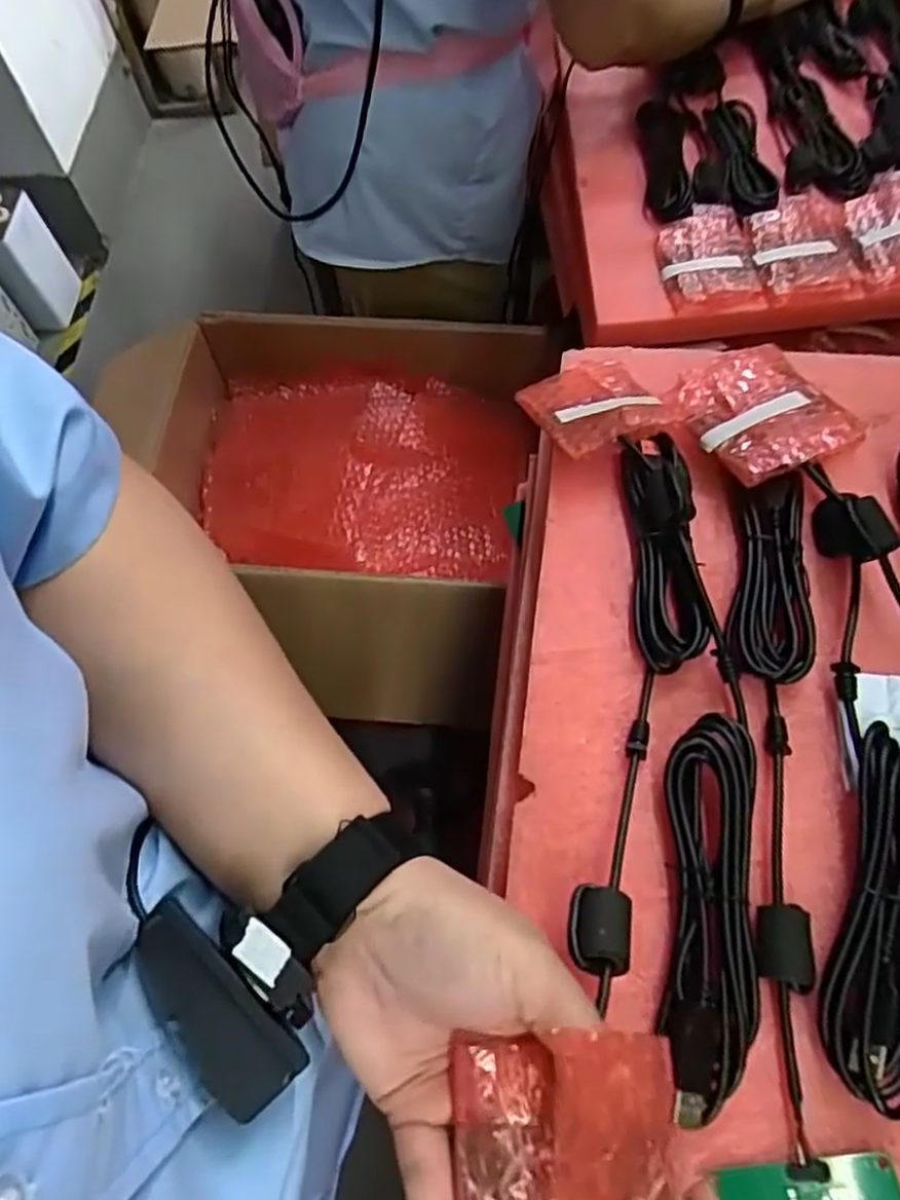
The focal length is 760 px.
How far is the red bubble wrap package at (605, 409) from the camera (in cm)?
46.6
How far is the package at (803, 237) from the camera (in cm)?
62.1
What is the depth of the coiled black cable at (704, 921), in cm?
33.1
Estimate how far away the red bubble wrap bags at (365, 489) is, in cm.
86.0
